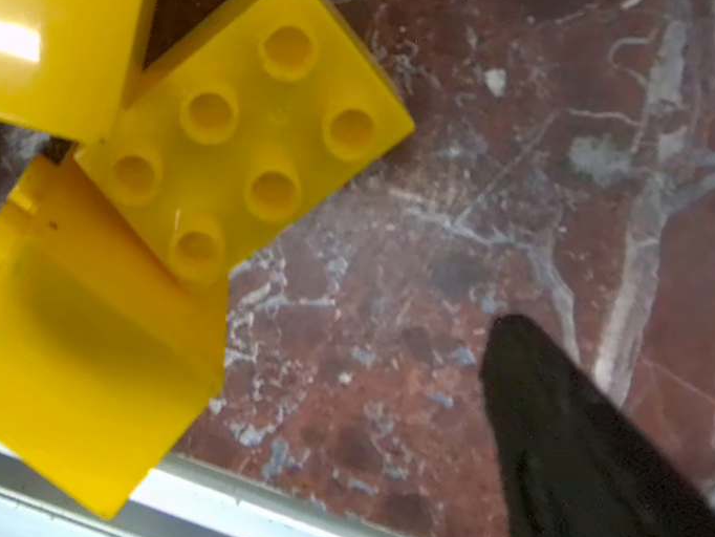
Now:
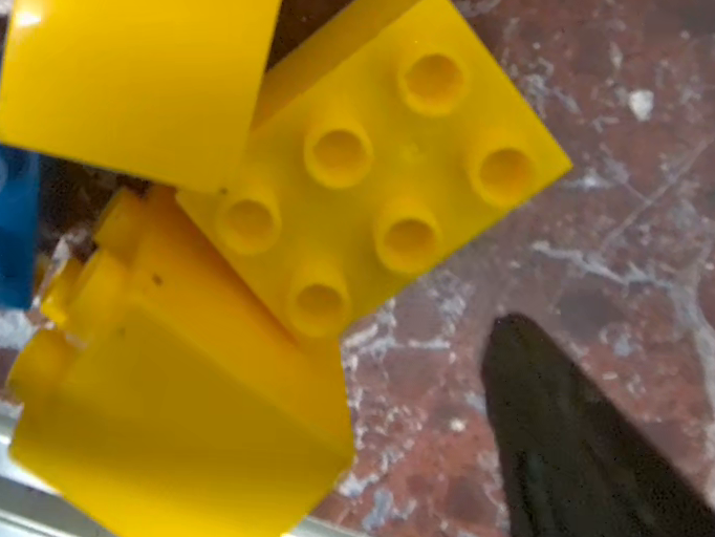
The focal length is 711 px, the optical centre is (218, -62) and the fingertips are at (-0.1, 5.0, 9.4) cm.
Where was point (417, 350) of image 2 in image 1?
[306, 307]
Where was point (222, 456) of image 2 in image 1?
[108, 380]
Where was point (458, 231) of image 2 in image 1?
[317, 184]
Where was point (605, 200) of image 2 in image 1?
[468, 169]
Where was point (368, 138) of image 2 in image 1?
[234, 101]
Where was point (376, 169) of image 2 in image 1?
[242, 128]
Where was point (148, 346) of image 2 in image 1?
[43, 280]
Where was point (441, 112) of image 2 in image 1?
[296, 77]
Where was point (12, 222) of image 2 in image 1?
out of view
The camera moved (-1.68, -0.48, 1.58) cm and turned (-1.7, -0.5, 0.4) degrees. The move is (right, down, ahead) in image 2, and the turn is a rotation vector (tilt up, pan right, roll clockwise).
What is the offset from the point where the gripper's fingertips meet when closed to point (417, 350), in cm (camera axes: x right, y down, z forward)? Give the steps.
Match in image 1: (306, 307)
Lens distortion: small
Without the rotation = (306, 307) rotated by (1.7, 0.5, -0.4) degrees = (313, 280)
Shift in x = 313 − 417 = -104 px
Pixels from centre = 313 − 218 = 95 px
Depth = (focal length × move right − pixels from centre × move ahead) / shift = (711 × (-1.68) − 95 × 1.58) / (-104) = (-1194.48 − 150.1) / (-104) = -1344.58 / (-104) = 12.9 cm
Right of the camera ≈ 3.6 cm
Down from the camera ≈ 7.0 cm
From the fingertips = (right, down, depth) − fingertips = (3.6, 7.0, 12.9) − (-0.1, 5.0, 9.4) = (3.7, 2.0, 3.5) cm
Between the fingers? no
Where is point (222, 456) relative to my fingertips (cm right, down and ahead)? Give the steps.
Match in image 1: (108, 380)
Lens distortion: small
Without the rotation = (108, 380) rotated by (1.7, 0.5, -0.4) degrees = (119, 351)
Shift in y = 351 − 456 = -105 px
Pixels from centre = 351 − (-62) = 413 px
Depth = (focal length × move down − pixels from centre × move ahead) / shift = (711 × (-0.48) − 413 × 1.58) / (-105) = (-341.28 − 652.54) / (-105) = -993.82 / (-105) = 9.5 cm
Right of the camera ≈ 0.1 cm
Down from the camera ≈ 6.5 cm
From the fingertips = (right, down, depth) − fingertips = (0.1, 6.5, 9.5) − (-0.1, 5.0, 9.4) = (0.2, 1.5, 0.1) cm
Between the fingers? maybe
